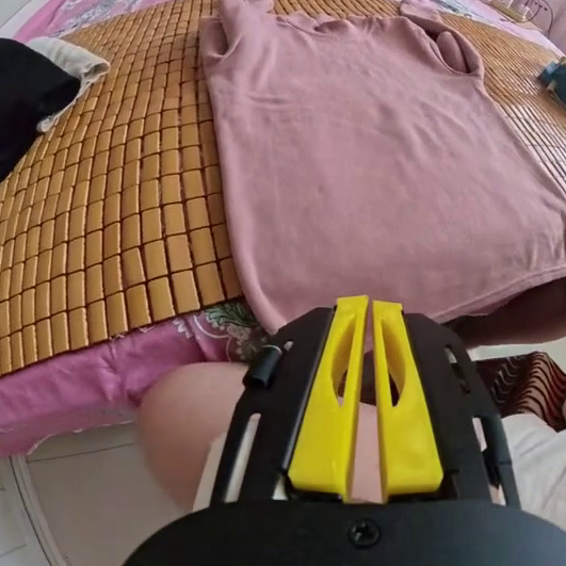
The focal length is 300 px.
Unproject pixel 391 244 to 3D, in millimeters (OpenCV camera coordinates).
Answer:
(129, -47, 344)

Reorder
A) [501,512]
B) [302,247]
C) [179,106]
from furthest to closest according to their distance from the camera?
[179,106] → [302,247] → [501,512]

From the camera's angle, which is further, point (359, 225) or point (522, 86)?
point (522, 86)

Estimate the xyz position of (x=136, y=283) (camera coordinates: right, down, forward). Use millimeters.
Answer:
(-168, -1, 334)

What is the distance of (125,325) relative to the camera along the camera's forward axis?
0.318 meters

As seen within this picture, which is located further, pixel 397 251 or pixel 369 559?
pixel 397 251

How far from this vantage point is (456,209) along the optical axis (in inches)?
14.53

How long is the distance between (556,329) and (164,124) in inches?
34.81

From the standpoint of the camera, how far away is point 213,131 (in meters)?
0.418

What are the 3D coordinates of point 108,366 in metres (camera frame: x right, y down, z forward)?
(-0.208, 0.090, 0.323)

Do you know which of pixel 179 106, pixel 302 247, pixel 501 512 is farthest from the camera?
pixel 179 106

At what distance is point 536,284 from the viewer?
0.375 meters

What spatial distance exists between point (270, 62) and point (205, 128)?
0.625ft

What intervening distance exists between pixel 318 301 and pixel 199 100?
0.384 meters

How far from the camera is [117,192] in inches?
15.08

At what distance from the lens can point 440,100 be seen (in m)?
0.471

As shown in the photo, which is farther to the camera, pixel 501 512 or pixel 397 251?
pixel 397 251

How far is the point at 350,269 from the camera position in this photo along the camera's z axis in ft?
1.091

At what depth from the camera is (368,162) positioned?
39.0 cm

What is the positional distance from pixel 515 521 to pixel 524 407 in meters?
0.374

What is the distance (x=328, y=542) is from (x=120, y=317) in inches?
13.26

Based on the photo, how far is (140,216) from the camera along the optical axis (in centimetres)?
36.8

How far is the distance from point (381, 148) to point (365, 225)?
0.470 ft
